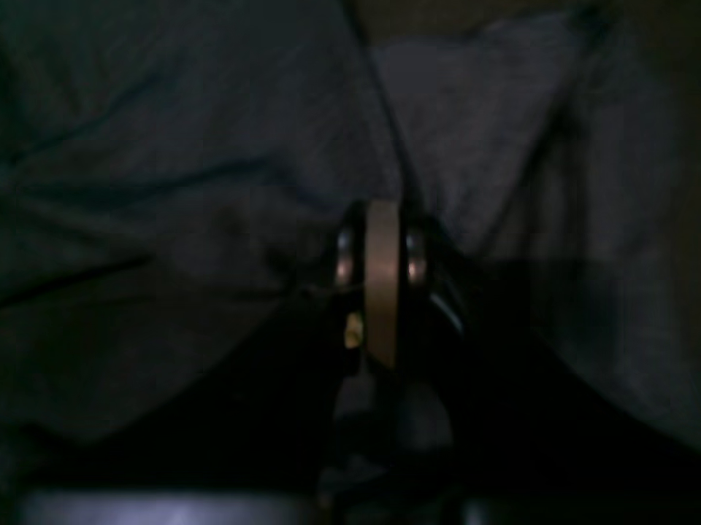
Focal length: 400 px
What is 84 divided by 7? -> It's 12
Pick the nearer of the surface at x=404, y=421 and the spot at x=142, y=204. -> surface at x=404, y=421
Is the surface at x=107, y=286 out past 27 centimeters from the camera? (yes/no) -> no
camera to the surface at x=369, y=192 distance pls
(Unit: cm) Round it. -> 13
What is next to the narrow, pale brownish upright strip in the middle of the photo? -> Dark gripper parts with small shiny spots are on both sides of it.
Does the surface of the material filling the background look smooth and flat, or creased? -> It looks creased, with several dark folds running across it.
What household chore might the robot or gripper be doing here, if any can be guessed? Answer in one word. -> Laundry
